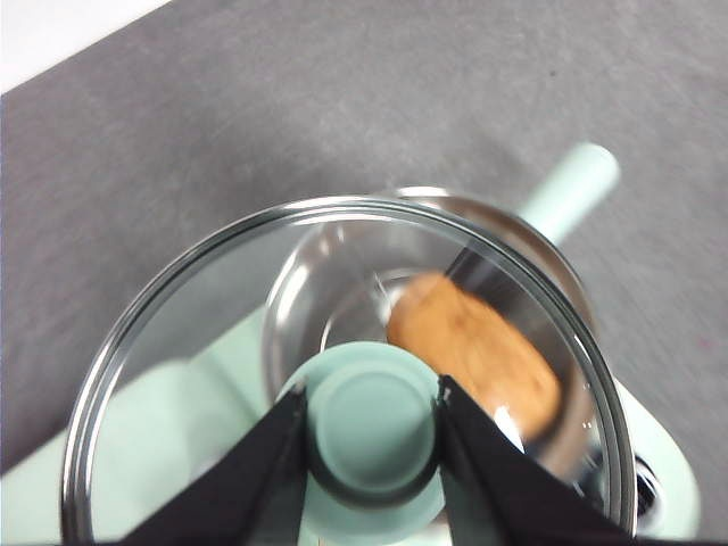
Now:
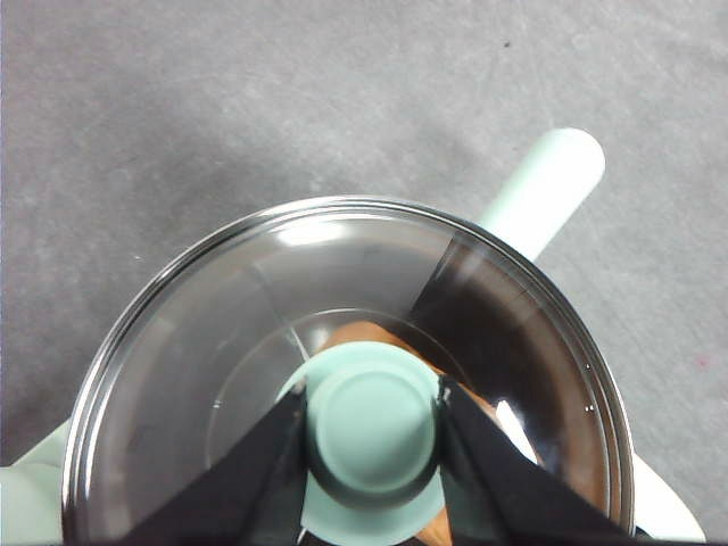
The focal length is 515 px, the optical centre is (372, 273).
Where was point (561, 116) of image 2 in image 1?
[595, 134]
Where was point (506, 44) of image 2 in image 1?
[552, 74]
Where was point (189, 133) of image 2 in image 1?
[294, 139]
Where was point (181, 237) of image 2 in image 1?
hidden
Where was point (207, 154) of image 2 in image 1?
[307, 155]
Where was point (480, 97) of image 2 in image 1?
[528, 117]
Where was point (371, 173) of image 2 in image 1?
[435, 175]
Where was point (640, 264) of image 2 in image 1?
[656, 259]
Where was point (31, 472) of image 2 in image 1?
[201, 365]
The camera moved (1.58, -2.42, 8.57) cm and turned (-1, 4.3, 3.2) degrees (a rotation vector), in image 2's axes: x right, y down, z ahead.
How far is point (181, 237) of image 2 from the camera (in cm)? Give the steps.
In image 1: hidden, so can't triangulate
Estimated depth ≈ 31.9 cm
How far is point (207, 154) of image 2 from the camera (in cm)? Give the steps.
In image 1: (307, 155)
Lens distortion: small
Without the rotation = (307, 155) rotated by (1, -4.3, -3.2) degrees = (260, 149)
Parallax in x = 260 − 207 = 53 px
Pixels from centre = 260 − 372 = -112 px
Depth = (focal length × move right − pixels from centre × move ahead) / parallax = (515 × 1.58 − (-112) × 8.57) / 53 = (813.7 − (-959.84)) / 53 = 1773.54 / 53 = 33.5 cm
